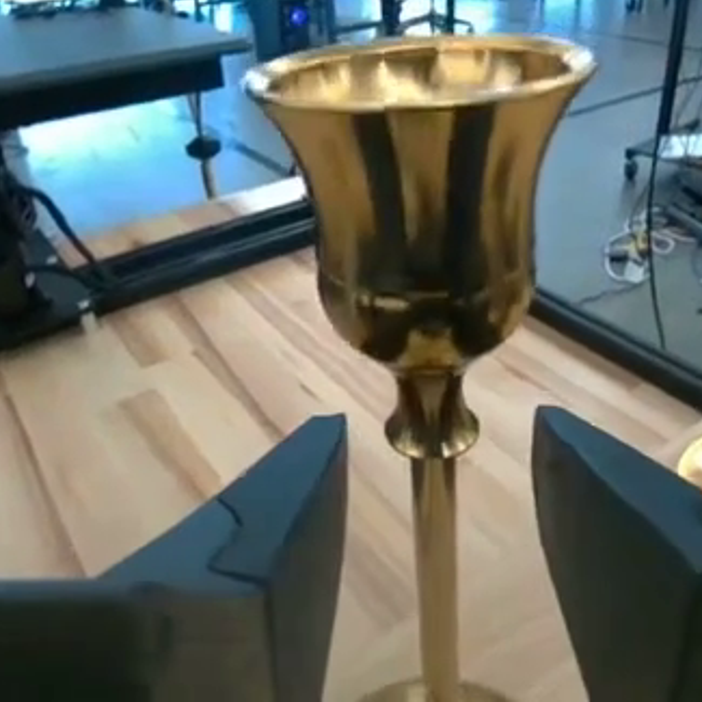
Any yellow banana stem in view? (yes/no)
No.
The thin stem at pixel (428, 554) relative to the end effector axis, up/down, as seen from the wrist camera? Reply in plain English.
In the tool frame, the up-or-down offset from the tool line to the thin stem at pixel (428, 554) is 0.011 m down.
